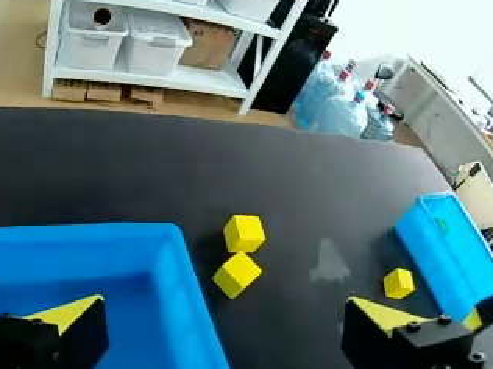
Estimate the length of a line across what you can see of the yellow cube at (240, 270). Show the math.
Physical span: about 4.1 cm
Edges: (220, 288), (252, 260)
Apparent span = sqrt((252 - 220)^2 + (288 - 260)^2) = 43 px
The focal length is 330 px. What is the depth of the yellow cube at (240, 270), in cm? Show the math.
Depth = focal length * physical span / apparent span = 330 * 4.1 / 43 = 31.5 cm
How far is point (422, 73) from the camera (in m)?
2.42
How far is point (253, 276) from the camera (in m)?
0.30
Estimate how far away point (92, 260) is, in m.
0.24
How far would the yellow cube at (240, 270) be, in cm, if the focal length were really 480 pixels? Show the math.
Depth = focal length * physical span / apparent span = 480 * 4.1 / 43 = 45.8 cm
